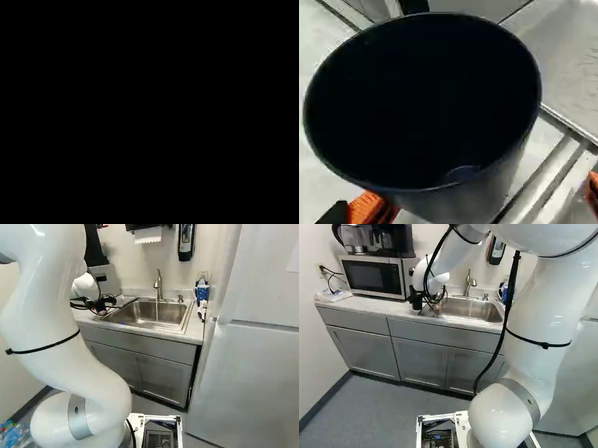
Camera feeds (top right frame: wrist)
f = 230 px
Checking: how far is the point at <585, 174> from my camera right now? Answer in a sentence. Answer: The range from the camera to the point at <585, 174> is 8 in.
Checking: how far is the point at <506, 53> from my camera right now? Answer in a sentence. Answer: The range from the camera to the point at <506, 53> is 4 in.
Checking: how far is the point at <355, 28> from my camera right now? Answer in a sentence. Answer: The range from the camera to the point at <355, 28> is 16 in.
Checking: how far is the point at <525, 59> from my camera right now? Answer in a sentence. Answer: The range from the camera to the point at <525, 59> is 4 in.
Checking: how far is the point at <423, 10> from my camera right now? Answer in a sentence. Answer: The range from the camera to the point at <423, 10> is 9 in.
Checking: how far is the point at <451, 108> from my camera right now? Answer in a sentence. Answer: The range from the camera to the point at <451, 108> is 6 in.
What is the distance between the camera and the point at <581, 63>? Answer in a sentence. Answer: Measured from the camera, the point at <581, 63> is 12 in away.
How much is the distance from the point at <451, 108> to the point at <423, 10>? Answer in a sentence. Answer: A string stretched from the point at <451, 108> to the point at <423, 10> would measure 5 in.
